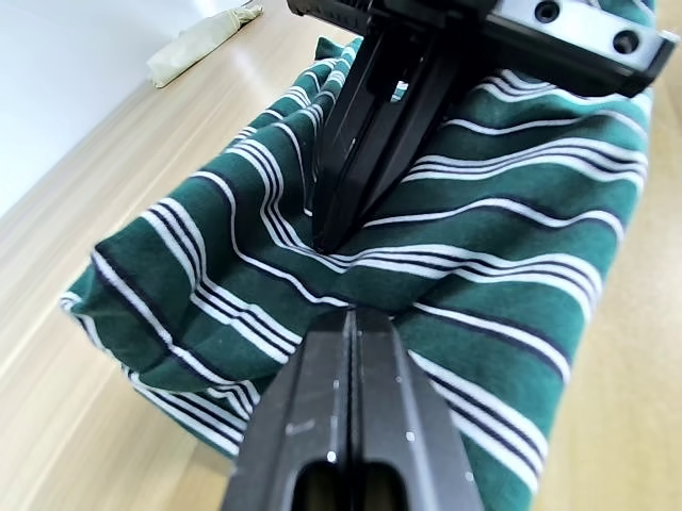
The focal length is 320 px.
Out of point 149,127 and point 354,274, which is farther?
point 149,127

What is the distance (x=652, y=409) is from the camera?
0.09 meters

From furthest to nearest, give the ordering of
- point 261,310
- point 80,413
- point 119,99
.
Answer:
1. point 119,99
2. point 80,413
3. point 261,310

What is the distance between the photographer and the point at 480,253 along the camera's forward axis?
0.11m

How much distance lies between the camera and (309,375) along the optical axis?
0.220 ft

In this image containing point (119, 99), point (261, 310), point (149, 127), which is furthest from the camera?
point (119, 99)

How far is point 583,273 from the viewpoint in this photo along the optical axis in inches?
3.86

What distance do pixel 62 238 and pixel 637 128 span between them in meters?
0.44

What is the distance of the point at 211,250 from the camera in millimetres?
122

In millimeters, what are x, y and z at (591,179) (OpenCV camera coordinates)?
(83, -33, 108)

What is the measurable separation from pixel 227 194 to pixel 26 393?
0.614ft

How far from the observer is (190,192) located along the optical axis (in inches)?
4.62

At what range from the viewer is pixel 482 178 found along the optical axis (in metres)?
0.12

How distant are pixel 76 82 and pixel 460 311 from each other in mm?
814

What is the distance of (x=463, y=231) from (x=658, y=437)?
79 millimetres

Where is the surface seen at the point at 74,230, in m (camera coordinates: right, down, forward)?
(-0.274, -0.047, 0.325)

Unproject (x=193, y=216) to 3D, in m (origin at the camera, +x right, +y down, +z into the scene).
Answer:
(-0.054, -0.021, 0.115)

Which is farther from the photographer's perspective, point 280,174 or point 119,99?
point 119,99

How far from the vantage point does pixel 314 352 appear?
0.07 metres

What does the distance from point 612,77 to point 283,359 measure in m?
0.13

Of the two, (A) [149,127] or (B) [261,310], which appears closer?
(B) [261,310]

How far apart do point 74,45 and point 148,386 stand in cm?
78.1

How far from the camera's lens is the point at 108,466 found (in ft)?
0.43
